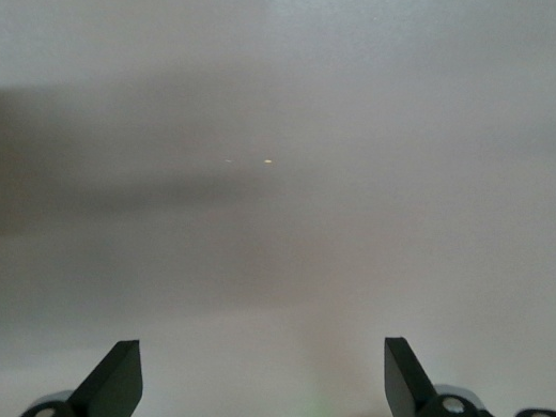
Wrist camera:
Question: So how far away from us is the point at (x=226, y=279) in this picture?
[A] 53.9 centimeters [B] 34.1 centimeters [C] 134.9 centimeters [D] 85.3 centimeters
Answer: [A]

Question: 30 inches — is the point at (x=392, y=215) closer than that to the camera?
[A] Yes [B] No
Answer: [A]

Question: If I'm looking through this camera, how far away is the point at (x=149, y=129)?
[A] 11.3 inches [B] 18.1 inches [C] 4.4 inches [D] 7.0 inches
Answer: [B]

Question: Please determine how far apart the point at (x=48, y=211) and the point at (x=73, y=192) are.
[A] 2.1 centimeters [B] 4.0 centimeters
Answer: [B]

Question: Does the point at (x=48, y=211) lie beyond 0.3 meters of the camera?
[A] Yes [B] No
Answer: [A]

